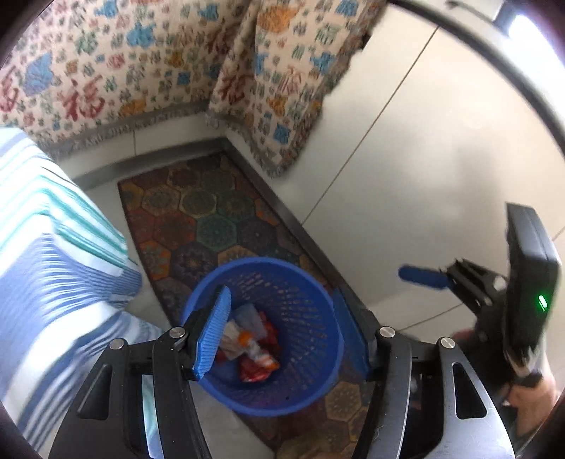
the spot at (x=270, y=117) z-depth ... 48.9cm
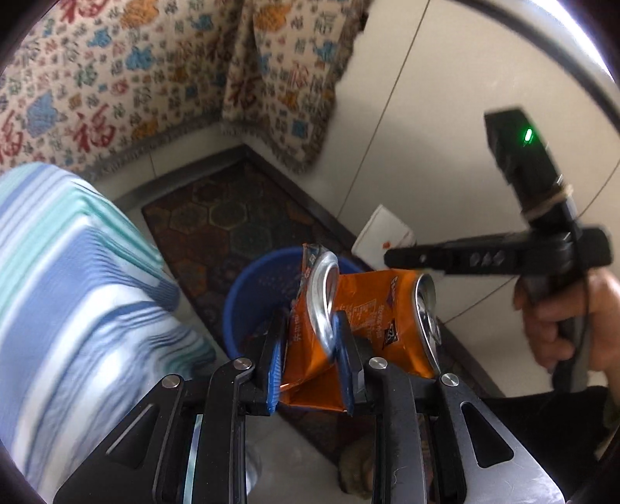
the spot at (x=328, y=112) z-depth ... 48.0cm
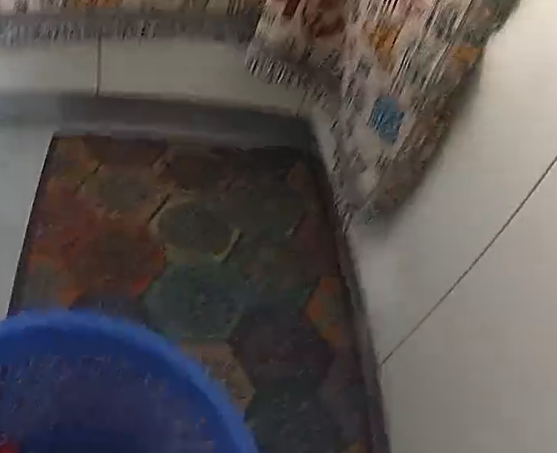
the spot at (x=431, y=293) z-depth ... 46.6cm
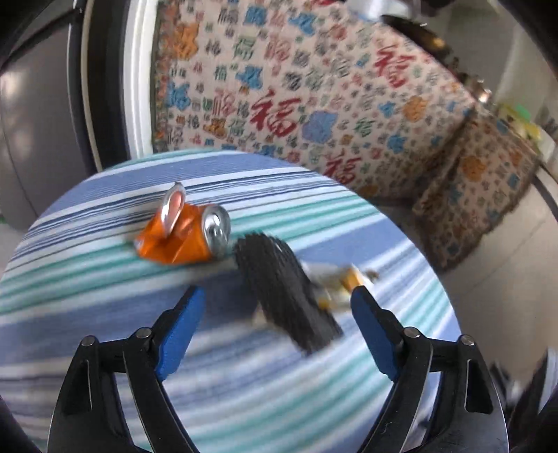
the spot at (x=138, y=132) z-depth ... 37.5cm
